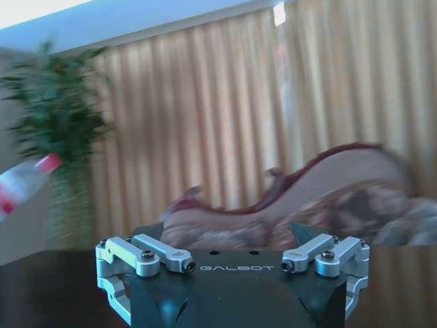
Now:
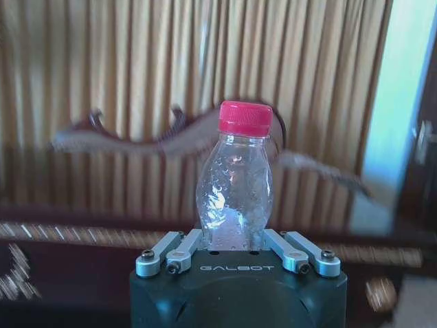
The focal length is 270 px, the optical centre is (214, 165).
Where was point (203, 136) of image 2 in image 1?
[307, 196]
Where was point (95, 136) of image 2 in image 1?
[196, 213]
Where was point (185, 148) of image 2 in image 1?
[289, 212]
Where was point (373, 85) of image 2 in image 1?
out of view
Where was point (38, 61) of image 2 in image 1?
[143, 151]
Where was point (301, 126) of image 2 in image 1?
[426, 162]
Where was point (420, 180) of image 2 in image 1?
out of view
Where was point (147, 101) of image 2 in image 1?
[240, 168]
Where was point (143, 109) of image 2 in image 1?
[237, 176]
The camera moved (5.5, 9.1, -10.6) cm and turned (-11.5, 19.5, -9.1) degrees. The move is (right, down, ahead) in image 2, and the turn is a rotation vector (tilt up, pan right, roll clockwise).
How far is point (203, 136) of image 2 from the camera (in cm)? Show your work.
Match in image 1: (307, 196)
Lens distortion: small
Without the rotation = (307, 196) rotated by (11.5, -19.5, 9.1) degrees = (210, 148)
Shift in y = 148 − 136 = 12 px
Pixels from centre = 148 − 165 = -17 px
Depth = (focal length × move down − pixels from centre × move ahead) ÷ shift = (270 × 9.1 − (-17) × (-10.6)) ÷ 12 = (2457 − 180.2) ÷ 12 = 2276.8 ÷ 12 = 189.7 cm
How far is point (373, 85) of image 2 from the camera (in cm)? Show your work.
Match in image 1: out of view, so can't triangulate
Depth ≈ 243.3 cm
